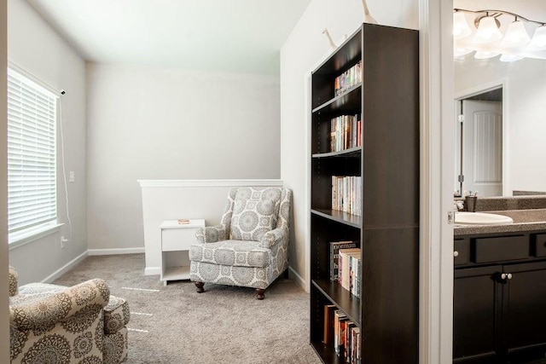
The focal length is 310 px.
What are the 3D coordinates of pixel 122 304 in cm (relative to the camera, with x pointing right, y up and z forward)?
(-80, -65, 168)

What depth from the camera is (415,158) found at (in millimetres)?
1439

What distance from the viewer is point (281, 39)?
3.58m

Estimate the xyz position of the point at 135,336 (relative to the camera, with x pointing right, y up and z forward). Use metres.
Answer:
(-0.92, -1.03, 2.10)

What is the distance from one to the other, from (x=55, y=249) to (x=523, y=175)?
431 cm

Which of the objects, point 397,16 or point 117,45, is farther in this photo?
point 117,45

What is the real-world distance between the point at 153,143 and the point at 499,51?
13.2ft

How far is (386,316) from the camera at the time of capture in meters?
1.42

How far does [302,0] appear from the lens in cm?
279

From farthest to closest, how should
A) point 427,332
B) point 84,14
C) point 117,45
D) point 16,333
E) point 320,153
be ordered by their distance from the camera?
point 117,45, point 84,14, point 320,153, point 427,332, point 16,333

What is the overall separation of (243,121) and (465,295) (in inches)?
149

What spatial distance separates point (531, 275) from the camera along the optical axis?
1686 millimetres

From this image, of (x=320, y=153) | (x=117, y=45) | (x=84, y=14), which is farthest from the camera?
(x=117, y=45)

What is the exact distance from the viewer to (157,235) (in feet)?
11.4

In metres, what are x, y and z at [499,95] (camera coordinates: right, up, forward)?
(1.62, 0.62, 2.25)

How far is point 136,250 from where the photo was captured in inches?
175

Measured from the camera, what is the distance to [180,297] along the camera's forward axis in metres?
2.81

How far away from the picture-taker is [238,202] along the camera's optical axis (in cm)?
338

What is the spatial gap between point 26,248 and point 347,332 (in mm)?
2789

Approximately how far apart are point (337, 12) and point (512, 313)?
2194 mm

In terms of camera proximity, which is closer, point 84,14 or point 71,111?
point 84,14

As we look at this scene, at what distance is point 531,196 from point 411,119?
4.62ft

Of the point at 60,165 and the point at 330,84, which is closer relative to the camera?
the point at 330,84
